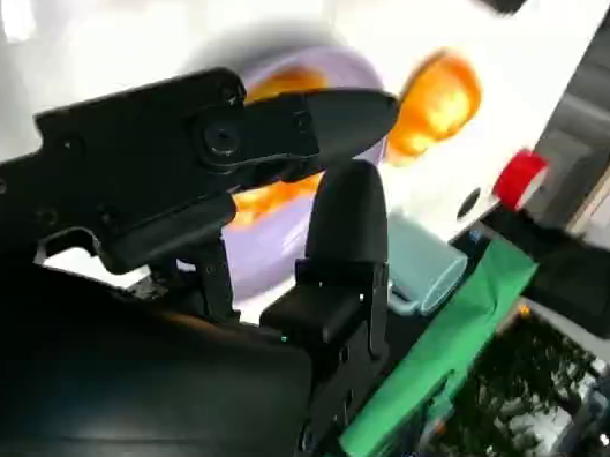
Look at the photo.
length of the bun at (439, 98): 0.102 m.
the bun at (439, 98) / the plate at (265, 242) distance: 0.184 m.
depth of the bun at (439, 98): 0.367 m.
